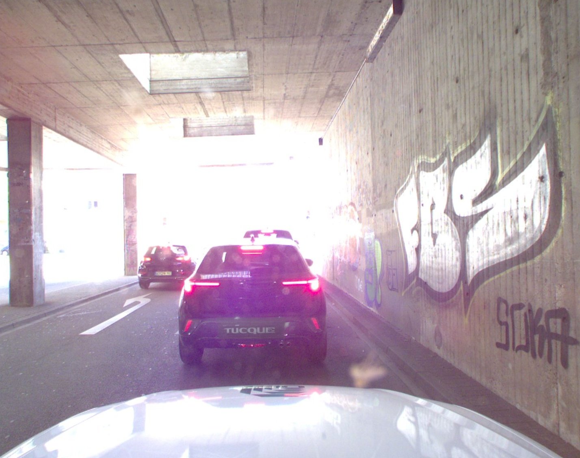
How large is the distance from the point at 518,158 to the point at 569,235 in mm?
787

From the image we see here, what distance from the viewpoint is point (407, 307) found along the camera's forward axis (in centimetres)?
576

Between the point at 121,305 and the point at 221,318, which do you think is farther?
the point at 121,305

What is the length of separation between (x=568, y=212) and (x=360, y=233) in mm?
5787

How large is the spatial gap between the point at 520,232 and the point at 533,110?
93 centimetres

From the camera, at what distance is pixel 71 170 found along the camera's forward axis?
56.4 ft

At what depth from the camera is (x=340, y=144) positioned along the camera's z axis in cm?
1059

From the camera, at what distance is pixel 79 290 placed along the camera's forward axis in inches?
428

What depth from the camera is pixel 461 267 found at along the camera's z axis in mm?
4240

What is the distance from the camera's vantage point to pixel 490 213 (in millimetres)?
3691

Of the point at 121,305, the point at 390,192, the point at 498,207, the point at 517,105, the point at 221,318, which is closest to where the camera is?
the point at 517,105

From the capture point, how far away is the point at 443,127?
15.1ft

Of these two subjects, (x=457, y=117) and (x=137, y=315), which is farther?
(x=137, y=315)

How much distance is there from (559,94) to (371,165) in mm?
4786

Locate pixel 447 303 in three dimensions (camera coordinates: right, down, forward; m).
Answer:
(1.77, 0.84, 4.57)

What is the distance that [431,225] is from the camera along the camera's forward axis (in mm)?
4918

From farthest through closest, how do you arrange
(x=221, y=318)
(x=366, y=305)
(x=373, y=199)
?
(x=366, y=305) → (x=373, y=199) → (x=221, y=318)

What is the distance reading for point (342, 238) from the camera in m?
10.5

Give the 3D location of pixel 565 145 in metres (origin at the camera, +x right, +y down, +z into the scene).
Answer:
(1.87, -0.56, 2.81)

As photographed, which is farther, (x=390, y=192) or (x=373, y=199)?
(x=373, y=199)

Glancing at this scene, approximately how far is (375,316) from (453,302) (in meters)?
2.84

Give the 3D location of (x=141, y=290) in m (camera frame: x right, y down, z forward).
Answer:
(-4.46, 1.81, 11.52)

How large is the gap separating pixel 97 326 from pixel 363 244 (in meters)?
5.36
